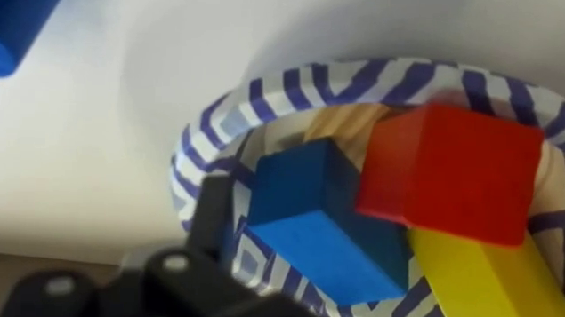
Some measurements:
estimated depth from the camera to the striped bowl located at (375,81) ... 14.7 cm.
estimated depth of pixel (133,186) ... 27.8 cm.
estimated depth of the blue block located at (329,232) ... 19.7 cm.
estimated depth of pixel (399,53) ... 19.6 cm.
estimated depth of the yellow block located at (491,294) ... 20.6 cm.
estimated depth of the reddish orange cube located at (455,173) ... 13.8 cm.
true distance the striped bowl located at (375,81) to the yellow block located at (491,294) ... 9.5 cm.
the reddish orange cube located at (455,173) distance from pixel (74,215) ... 21.6 cm.
